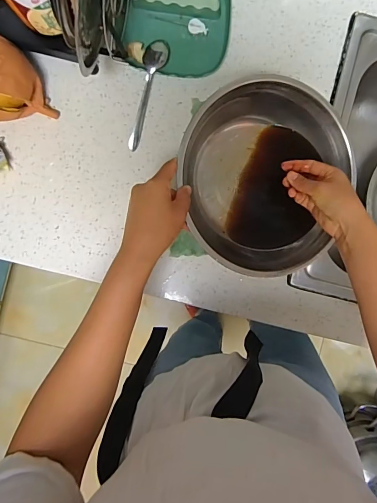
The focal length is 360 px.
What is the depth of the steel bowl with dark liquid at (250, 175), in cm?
50.2
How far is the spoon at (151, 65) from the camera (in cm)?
55.2
